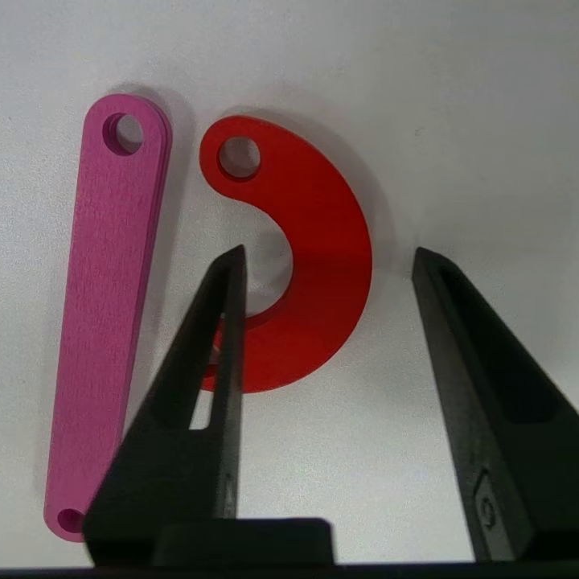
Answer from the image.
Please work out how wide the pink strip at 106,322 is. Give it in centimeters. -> 2.0 centimeters
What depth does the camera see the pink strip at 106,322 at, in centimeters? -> 13.0 centimeters
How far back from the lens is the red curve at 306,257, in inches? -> 4.8 inches
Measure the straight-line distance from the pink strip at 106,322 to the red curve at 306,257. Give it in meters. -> 0.053 meters
